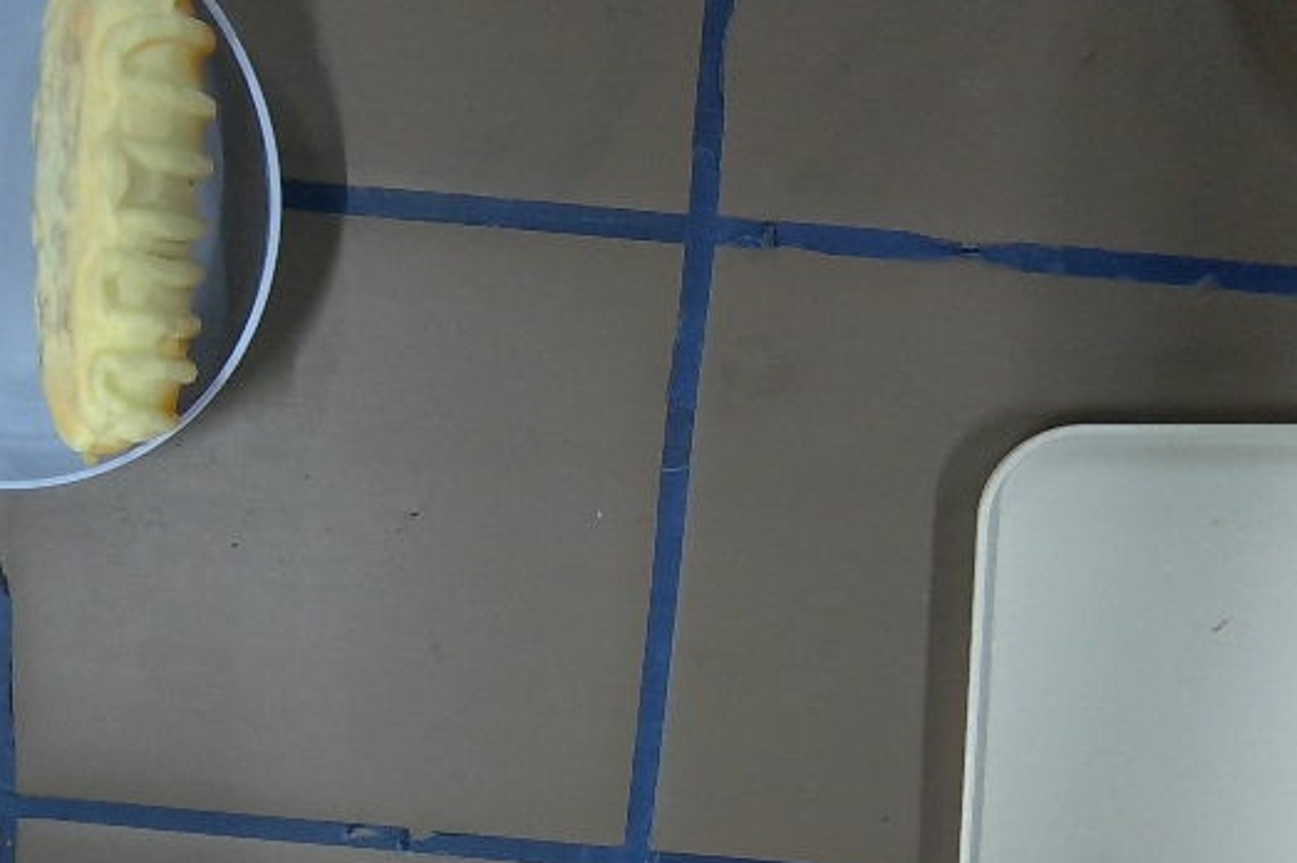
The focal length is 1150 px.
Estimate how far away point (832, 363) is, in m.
0.403
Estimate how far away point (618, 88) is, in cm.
38.7
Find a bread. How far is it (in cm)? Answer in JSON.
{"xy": [122, 110], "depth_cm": 33.2}
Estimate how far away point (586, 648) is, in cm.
42.4
